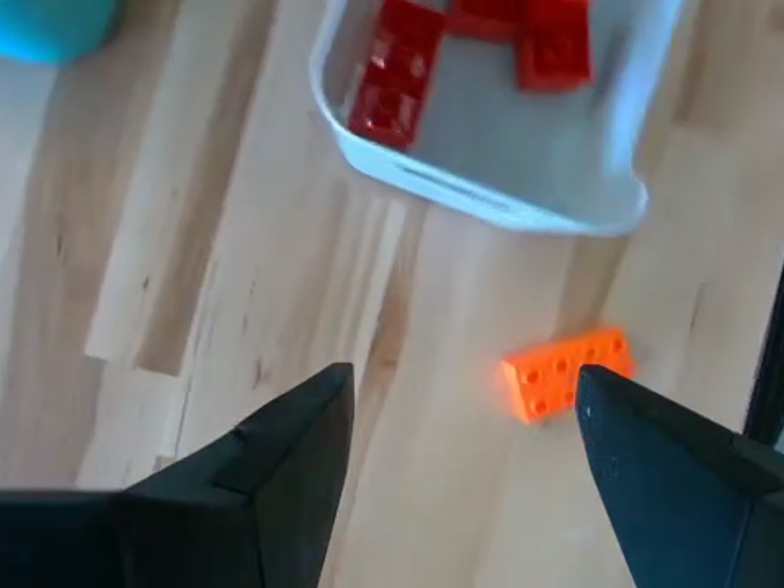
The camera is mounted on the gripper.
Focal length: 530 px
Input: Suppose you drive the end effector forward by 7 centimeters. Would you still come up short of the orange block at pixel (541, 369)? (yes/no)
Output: Yes.
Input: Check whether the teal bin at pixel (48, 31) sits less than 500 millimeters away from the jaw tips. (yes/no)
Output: Yes.
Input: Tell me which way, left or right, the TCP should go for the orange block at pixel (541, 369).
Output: Right.
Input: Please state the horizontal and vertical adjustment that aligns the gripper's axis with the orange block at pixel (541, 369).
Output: Right by 5.0 centimeters; down by 7.5 centimeters.
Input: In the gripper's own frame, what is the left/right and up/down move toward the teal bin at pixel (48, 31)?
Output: Left by 15.2 centimeters; up by 8.2 centimeters.
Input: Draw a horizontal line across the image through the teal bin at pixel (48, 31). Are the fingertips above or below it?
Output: Below.
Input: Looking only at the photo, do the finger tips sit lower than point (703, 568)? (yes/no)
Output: No.
